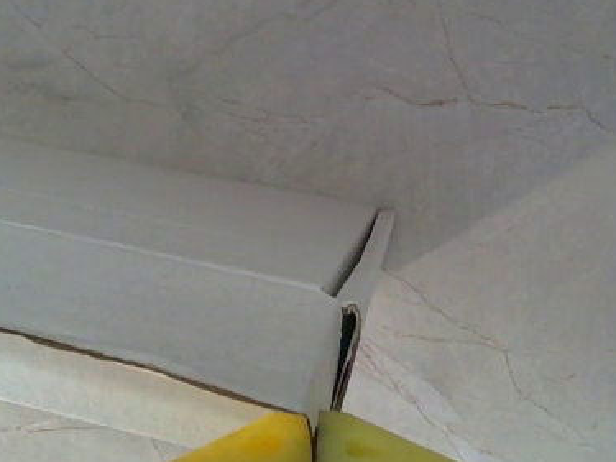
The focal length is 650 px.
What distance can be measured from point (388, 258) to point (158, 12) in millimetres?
121

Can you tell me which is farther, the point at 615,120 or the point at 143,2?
the point at 143,2

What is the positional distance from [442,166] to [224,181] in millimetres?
77

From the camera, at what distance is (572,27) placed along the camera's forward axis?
20.6cm

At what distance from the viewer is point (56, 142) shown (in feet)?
0.802

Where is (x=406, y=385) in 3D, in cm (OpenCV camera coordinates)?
(3.6, 5.6, 23.6)

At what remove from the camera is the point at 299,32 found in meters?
0.221

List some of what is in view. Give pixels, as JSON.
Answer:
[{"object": "box", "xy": [82, 254]}]

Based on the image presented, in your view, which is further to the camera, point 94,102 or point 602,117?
point 94,102

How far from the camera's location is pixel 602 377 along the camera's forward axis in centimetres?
22.3

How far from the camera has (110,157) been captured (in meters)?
0.241

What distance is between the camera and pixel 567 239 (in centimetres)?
21.8

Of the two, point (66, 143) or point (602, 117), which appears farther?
point (66, 143)

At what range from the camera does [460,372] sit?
0.761 feet

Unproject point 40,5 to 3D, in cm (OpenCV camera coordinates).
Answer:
(-10.0, -8.4, 23.6)

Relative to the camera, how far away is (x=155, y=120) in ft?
0.774

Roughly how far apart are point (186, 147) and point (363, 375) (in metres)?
0.106
